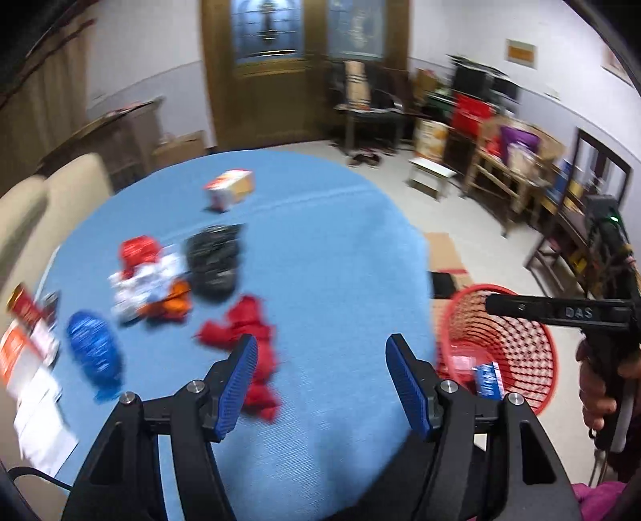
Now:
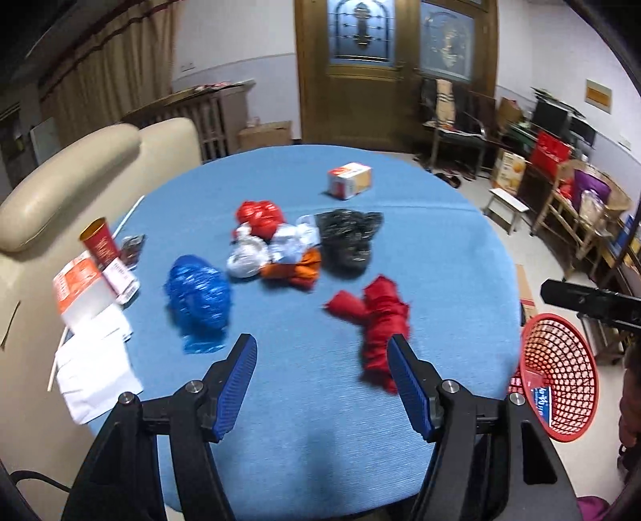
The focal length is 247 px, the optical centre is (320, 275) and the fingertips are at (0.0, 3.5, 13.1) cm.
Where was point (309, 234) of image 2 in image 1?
[175, 264]
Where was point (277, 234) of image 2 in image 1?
[141, 274]
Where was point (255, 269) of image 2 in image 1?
[133, 312]
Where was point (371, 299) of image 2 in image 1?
[231, 324]
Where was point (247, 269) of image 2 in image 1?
[127, 313]
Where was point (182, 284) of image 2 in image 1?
[73, 342]
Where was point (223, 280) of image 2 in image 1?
[108, 329]
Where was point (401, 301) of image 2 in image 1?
[262, 323]
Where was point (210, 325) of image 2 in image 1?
[103, 375]
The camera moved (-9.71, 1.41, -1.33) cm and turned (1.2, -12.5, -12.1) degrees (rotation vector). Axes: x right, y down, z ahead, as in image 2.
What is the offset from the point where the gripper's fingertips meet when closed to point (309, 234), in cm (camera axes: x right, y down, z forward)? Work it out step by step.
Same point in image 1: (175, 264)
Lens distortion: too large to triangulate
Depth by eye ≈ 30.3 cm
Right of the camera = (x − centre x) × depth ÷ focal length = (309 − 320) × 30.3 ÷ 247 = -1.3 cm
Down from the camera = (y − centre y) × depth ÷ focal length = (234 − 275) × 30.3 ÷ 247 = -5.0 cm
From the fingertips = (right, down, depth) − fingertips = (-1.3, -5.0, 30.3) − (0.0, 3.5, 13.1) = (-1.3, -8.5, 17.2) cm
Between the fingers? no
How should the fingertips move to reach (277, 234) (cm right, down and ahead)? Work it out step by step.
Same point in image 1: (141, 274)
Lens distortion: too large to triangulate
Depth by eye ≈ 26.6 cm
Right of the camera = (x − centre x) × depth ÷ focal length = (277 − 320) × 26.6 ÷ 247 = -4.6 cm
Down from the camera = (y − centre y) × depth ÷ focal length = (234 − 275) × 26.6 ÷ 247 = -4.4 cm
From the fingertips = (right, down, depth) − fingertips = (-4.6, -4.4, 26.6) − (0.0, 3.5, 13.1) = (-4.6, -7.9, 13.5) cm
Between the fingers? no
